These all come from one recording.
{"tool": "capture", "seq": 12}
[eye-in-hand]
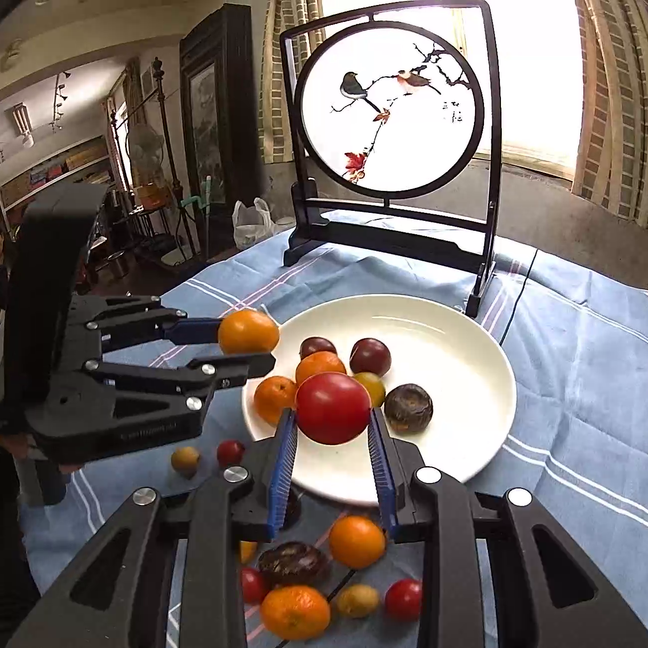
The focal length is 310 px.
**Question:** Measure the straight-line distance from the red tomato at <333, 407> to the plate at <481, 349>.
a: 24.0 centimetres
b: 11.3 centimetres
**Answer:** a: 24.0 centimetres

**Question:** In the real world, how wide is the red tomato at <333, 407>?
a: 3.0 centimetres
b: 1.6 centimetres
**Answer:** a: 3.0 centimetres

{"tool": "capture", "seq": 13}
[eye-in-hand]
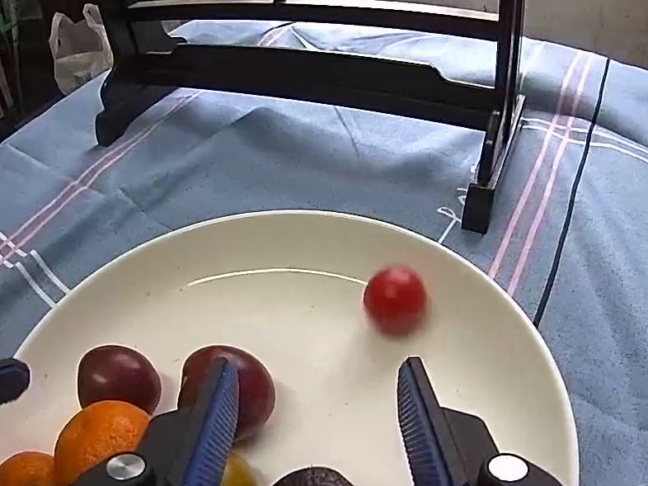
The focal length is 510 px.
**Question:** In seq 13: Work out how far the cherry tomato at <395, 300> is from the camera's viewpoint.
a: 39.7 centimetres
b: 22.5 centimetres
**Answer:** b: 22.5 centimetres

